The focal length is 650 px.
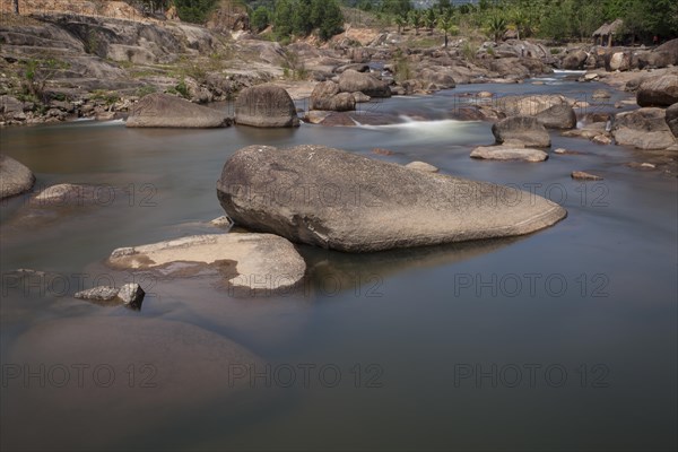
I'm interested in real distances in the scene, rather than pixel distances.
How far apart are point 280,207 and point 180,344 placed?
358 cm

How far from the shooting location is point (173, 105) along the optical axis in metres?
26.1

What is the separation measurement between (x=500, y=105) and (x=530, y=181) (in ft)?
46.0

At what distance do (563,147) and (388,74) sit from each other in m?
36.4

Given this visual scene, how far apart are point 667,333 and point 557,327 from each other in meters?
1.32

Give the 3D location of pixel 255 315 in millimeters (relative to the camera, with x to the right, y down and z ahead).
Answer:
(-1067, 1154, 8398)

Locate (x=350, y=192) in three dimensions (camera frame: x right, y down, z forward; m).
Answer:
(0.19, -0.55, 10.72)

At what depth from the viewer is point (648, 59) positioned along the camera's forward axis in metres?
51.7

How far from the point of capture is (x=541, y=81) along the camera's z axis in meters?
49.6

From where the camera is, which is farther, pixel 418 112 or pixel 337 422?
pixel 418 112

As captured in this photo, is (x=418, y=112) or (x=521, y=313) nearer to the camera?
(x=521, y=313)

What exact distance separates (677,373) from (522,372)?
1.75 m

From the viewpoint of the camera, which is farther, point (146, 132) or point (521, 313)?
point (146, 132)

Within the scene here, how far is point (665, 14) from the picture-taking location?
61719mm

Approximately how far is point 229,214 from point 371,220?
9.10 ft

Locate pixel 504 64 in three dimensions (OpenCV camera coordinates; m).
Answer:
(14.75, -14.35, 58.25)

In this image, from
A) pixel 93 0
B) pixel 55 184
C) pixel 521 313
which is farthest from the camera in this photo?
pixel 93 0

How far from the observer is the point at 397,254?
10703 mm

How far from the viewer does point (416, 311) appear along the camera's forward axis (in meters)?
9.02

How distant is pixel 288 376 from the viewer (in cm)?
727

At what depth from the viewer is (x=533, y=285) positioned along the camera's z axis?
9859 mm

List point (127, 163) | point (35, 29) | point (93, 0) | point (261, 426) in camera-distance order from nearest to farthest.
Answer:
1. point (261, 426)
2. point (127, 163)
3. point (35, 29)
4. point (93, 0)

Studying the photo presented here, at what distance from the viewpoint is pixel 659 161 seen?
18672 mm
